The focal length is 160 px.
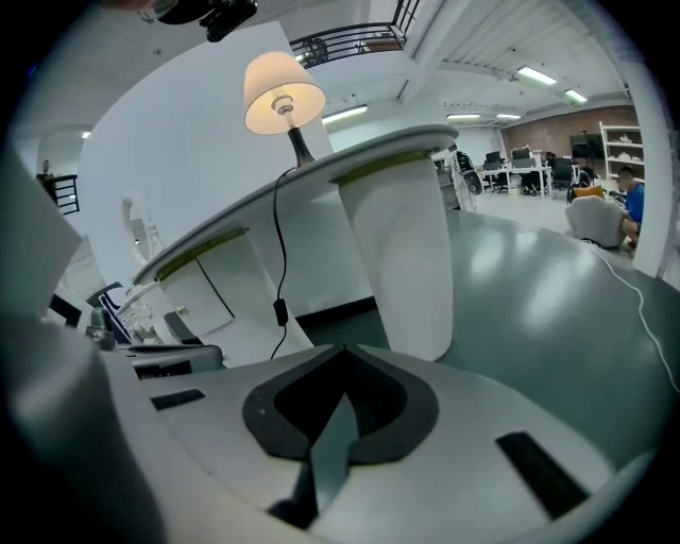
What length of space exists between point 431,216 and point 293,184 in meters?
0.316

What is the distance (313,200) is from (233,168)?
19.43 inches

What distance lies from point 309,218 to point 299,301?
1.724 ft

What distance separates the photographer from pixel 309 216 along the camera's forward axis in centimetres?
81.0

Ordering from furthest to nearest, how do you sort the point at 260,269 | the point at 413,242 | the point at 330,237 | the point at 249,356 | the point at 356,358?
the point at 330,237
the point at 260,269
the point at 249,356
the point at 413,242
the point at 356,358

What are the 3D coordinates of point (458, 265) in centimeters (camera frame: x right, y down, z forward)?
(90.4, -2.4, 110.3)

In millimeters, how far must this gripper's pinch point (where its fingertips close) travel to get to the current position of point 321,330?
949

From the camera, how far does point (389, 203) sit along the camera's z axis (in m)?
0.334

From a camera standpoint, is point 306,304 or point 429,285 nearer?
point 429,285

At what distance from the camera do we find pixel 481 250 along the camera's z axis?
1.152 m

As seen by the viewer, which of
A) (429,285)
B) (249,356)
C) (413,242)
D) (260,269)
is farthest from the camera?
(260,269)

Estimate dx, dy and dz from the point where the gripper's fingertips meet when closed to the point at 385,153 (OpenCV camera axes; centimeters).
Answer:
(8.5, -26.8, 15.2)

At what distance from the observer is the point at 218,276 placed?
430mm

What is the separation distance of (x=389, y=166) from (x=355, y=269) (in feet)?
2.153

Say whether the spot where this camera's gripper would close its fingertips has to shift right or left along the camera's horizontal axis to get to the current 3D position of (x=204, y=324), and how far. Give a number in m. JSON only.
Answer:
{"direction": "left", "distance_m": 0.448}

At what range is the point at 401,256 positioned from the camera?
383 millimetres

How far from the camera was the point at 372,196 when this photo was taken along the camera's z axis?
33.8 cm

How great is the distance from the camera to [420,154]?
0.294m

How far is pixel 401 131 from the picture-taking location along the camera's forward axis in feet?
0.687

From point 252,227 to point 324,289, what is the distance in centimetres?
54.4

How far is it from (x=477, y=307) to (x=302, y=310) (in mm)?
1046

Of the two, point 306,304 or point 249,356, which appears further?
point 306,304

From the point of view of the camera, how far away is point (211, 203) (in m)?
0.751

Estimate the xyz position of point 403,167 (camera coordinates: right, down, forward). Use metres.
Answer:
(0.127, -0.214, 0.296)

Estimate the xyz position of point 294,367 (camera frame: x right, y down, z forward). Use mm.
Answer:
(-28, 57, 81)

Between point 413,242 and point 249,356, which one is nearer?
point 413,242

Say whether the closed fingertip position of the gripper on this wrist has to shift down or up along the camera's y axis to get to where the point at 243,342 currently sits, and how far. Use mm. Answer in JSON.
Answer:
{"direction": "down", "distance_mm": 214}
